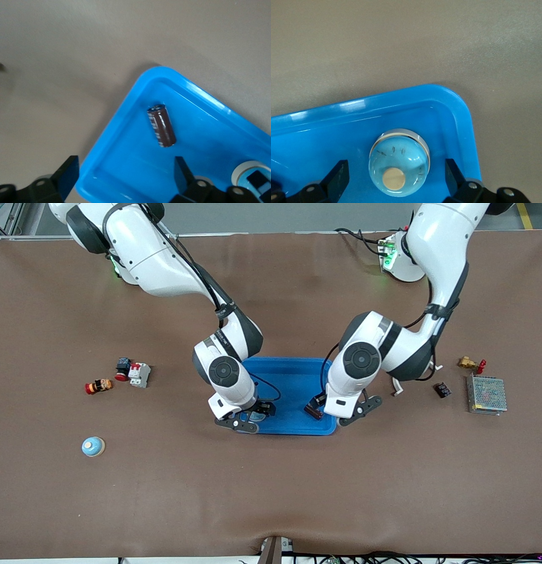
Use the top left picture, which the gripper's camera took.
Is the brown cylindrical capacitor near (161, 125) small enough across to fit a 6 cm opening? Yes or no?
yes

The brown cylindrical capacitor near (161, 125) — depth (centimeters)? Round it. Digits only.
24

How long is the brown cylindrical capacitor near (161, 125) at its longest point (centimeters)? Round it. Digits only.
7

